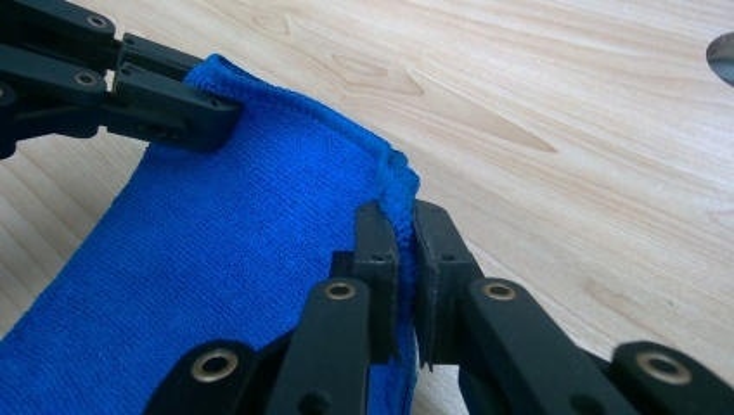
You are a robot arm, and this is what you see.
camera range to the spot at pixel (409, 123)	0.191 m
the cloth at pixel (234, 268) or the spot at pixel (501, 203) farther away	The spot at pixel (501, 203)
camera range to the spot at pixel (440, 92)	0.199 m
